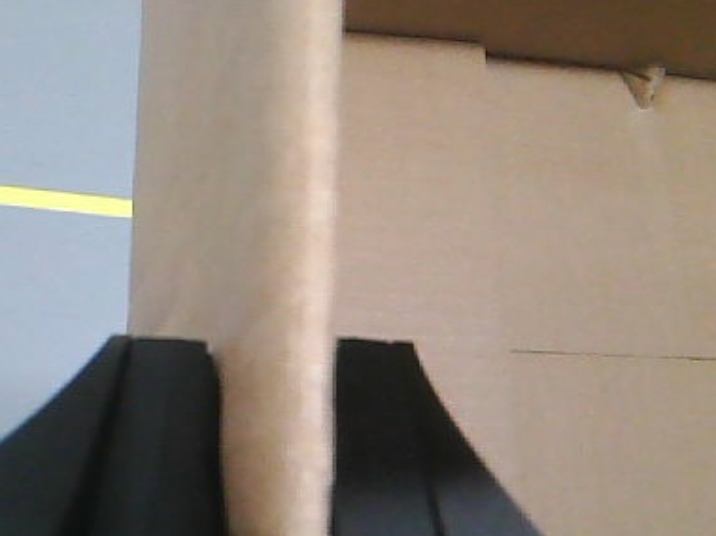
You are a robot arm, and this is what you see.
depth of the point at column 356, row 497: 84mm
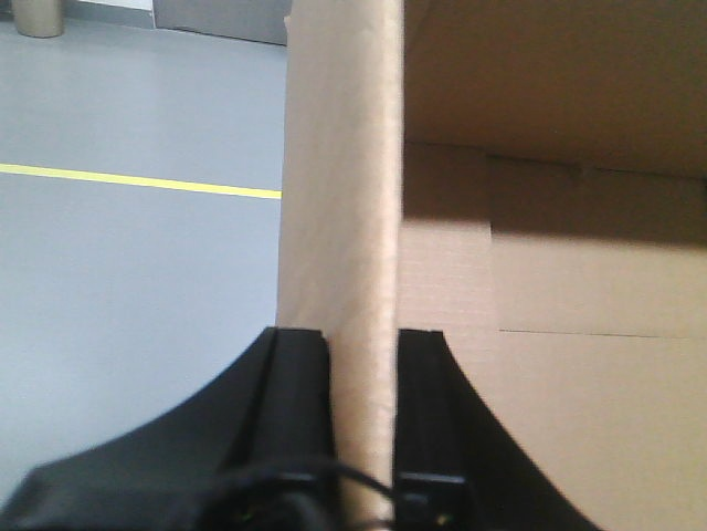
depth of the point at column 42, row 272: 1468mm
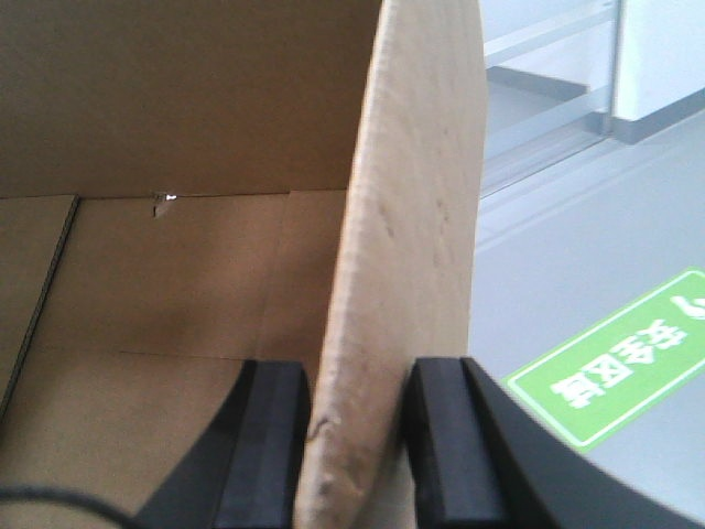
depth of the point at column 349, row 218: 100mm
